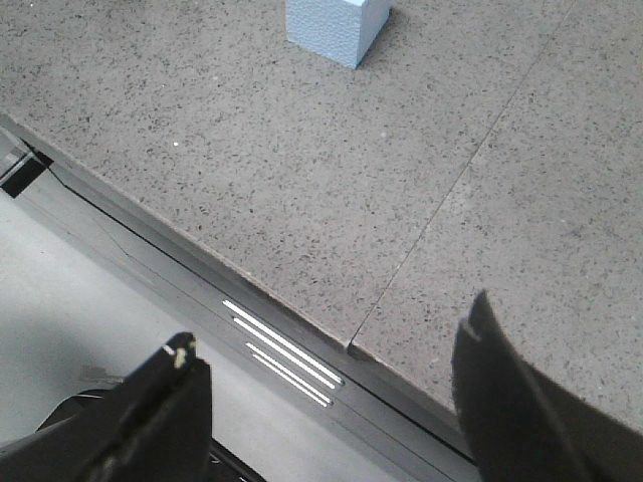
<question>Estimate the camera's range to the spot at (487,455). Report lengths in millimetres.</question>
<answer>96 mm.</answer>
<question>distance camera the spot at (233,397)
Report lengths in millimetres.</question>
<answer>Approximately 1104 mm.</answer>
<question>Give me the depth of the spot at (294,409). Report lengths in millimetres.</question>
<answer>Roughly 1093 mm.</answer>
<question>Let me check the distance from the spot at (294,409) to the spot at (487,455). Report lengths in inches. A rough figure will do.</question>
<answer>The distance is about 42 in.</answer>
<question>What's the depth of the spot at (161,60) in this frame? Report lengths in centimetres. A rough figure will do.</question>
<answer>Around 38 cm.</answer>
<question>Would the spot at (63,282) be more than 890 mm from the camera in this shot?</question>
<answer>Yep.</answer>
